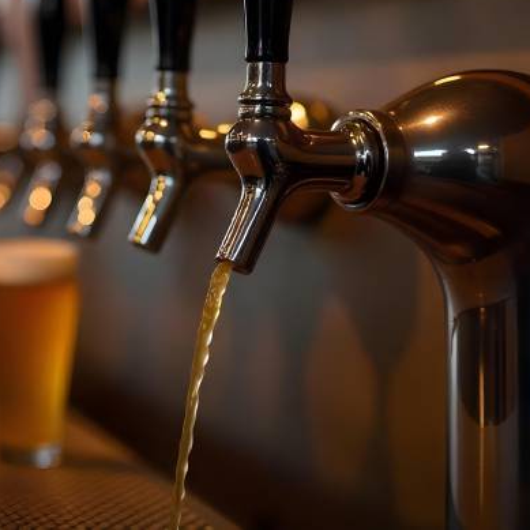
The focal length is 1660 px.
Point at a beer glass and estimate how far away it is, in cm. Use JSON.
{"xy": [32, 342], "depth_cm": 109.2}
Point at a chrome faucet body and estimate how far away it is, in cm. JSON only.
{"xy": [170, 157], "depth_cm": 88.0}
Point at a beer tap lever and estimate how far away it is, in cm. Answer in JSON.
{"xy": [172, 68], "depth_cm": 89.9}
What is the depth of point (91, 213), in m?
0.964
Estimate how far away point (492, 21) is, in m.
0.920
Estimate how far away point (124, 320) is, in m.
1.386
